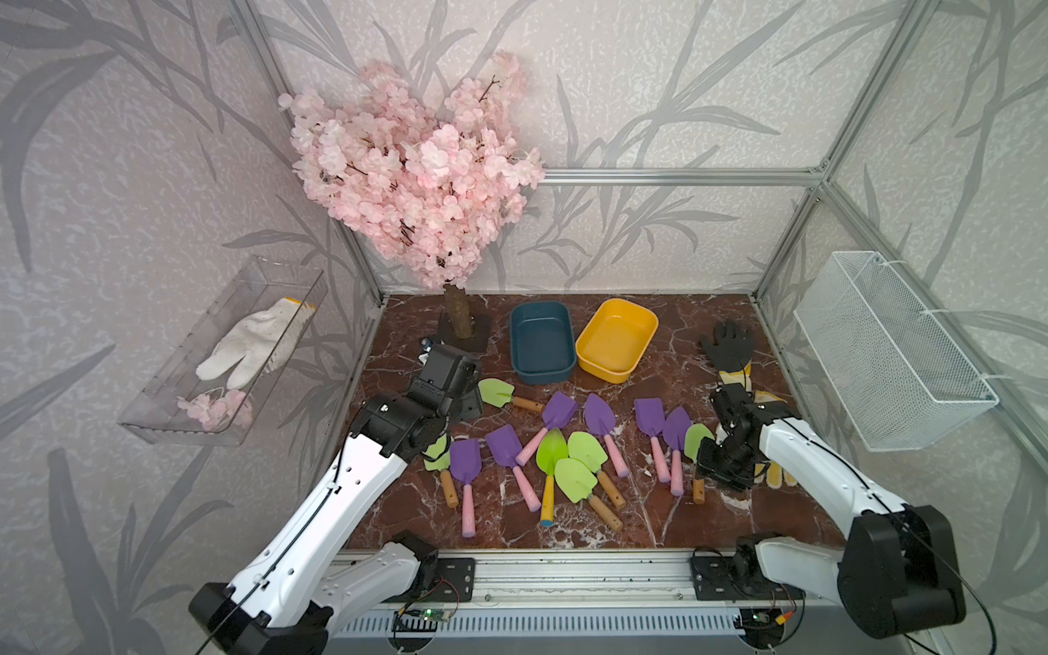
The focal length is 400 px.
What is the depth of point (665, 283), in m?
1.262
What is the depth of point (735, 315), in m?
1.183
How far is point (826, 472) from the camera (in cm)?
49.6
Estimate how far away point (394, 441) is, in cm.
45.1
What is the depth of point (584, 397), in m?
0.997
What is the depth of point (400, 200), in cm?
74.6
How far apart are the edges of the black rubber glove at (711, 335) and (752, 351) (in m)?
0.113
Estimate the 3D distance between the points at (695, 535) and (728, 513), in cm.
9.1
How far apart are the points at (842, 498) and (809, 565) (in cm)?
14.3
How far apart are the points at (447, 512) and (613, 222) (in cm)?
81.5
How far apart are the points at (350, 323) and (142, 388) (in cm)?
58.2
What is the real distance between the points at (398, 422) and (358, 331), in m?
0.816
